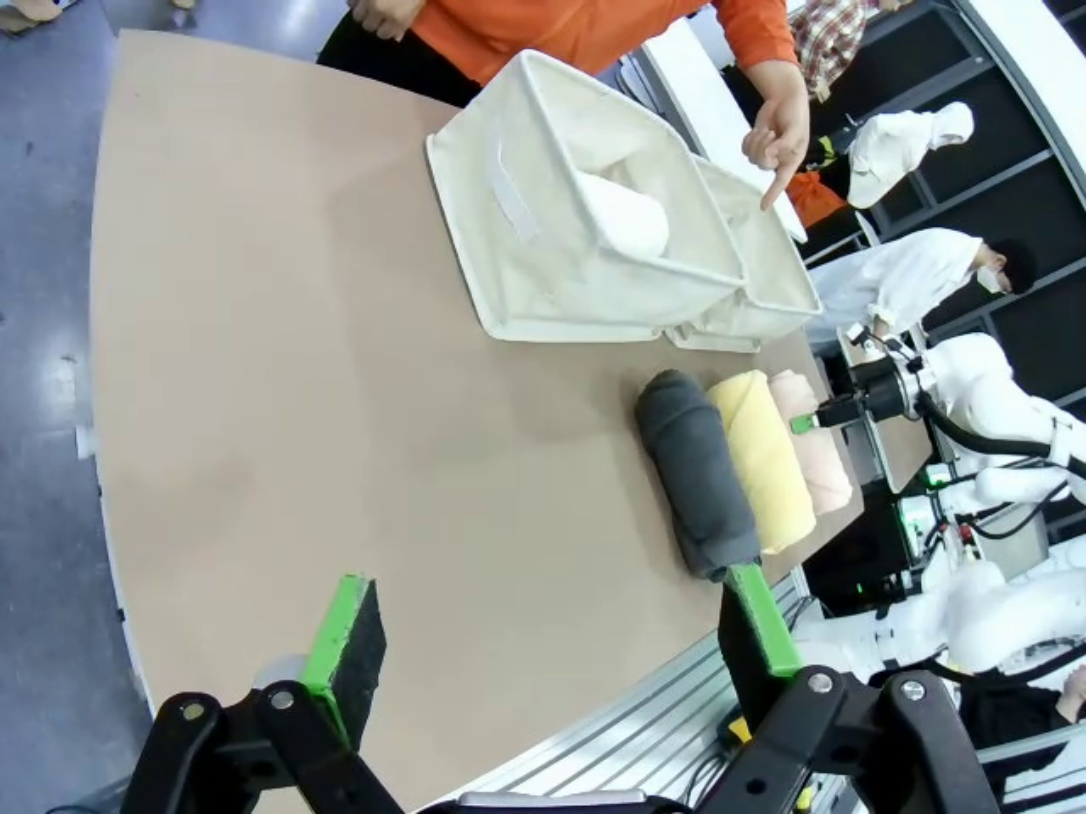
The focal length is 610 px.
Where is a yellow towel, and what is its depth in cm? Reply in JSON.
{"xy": [759, 445], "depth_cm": 69.2}
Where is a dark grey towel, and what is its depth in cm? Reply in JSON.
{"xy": [681, 424], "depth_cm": 57.2}
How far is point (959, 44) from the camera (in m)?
3.200
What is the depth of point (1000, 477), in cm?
148.5
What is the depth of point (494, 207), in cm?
48.8
